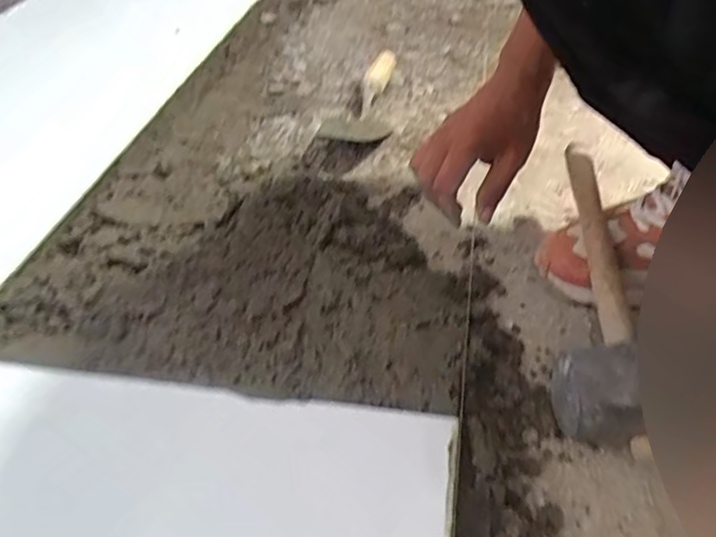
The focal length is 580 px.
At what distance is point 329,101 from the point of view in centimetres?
86.2

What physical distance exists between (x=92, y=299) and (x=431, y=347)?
0.30 meters

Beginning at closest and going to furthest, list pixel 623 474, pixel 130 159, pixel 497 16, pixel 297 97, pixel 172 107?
pixel 623 474 < pixel 130 159 < pixel 172 107 < pixel 297 97 < pixel 497 16

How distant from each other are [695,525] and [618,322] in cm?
15.0

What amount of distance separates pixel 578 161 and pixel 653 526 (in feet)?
1.08

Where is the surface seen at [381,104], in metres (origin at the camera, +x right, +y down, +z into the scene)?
(0.036, -0.244, 0.858)

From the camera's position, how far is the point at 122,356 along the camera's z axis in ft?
1.53

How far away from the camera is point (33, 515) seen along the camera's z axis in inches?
17.85

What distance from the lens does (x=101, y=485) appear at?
485 millimetres

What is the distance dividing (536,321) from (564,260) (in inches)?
2.41

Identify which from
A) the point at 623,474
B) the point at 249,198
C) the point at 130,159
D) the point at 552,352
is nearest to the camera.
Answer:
the point at 623,474

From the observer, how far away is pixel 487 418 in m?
0.43

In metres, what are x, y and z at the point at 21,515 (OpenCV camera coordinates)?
(-0.248, 0.183, 0.446)

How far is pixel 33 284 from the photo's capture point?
1.761 feet

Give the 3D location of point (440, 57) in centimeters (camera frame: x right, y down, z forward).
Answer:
(13.9, -35.3, 95.8)

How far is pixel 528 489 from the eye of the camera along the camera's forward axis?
0.41 metres

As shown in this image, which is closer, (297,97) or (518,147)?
(518,147)

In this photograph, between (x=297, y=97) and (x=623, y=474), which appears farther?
(x=297, y=97)

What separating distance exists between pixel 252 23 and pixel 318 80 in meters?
0.20

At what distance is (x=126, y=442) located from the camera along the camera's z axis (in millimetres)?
485

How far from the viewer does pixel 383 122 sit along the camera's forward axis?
0.80 m

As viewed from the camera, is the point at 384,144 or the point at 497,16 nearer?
the point at 384,144

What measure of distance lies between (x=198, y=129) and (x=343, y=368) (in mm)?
479
